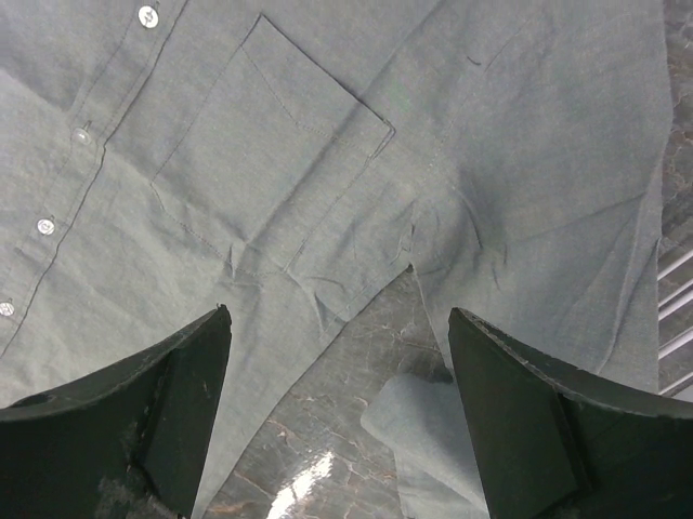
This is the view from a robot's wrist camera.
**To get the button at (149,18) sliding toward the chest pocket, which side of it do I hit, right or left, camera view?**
left

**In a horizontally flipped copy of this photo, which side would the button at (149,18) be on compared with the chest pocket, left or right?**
right

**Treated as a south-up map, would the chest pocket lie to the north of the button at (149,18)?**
yes

